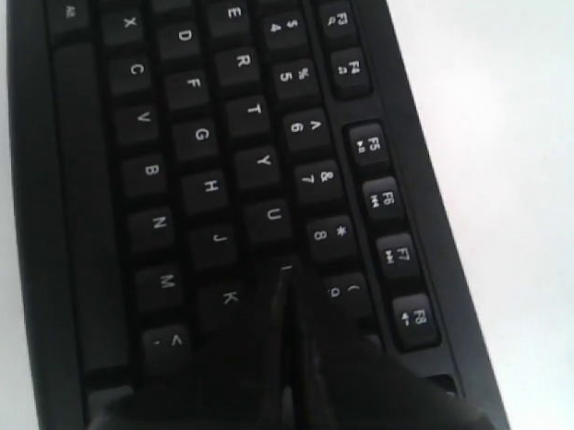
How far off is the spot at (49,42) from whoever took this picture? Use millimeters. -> about 167 mm
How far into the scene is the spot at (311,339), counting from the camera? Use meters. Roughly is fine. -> about 0.08 m
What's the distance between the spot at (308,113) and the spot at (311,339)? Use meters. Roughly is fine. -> about 0.09 m
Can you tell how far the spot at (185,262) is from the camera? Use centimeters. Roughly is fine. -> about 15 cm
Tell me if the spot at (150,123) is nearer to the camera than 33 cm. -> yes
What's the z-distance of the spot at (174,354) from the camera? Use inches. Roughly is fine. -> about 6 in
